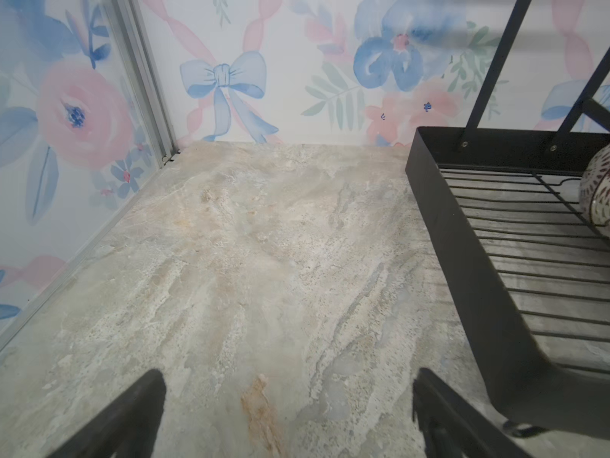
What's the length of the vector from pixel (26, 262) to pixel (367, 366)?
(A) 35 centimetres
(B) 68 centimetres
A
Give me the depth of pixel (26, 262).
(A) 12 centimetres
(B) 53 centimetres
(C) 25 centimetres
C
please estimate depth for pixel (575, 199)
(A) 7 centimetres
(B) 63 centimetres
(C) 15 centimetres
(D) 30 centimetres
D
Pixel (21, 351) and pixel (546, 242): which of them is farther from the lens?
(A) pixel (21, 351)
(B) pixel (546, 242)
B
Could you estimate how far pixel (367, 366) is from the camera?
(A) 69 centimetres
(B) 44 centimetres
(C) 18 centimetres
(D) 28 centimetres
C
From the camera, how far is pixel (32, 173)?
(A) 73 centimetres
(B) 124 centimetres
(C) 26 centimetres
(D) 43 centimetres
C
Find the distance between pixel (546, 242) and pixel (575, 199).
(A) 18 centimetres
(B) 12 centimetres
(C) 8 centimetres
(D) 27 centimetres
C
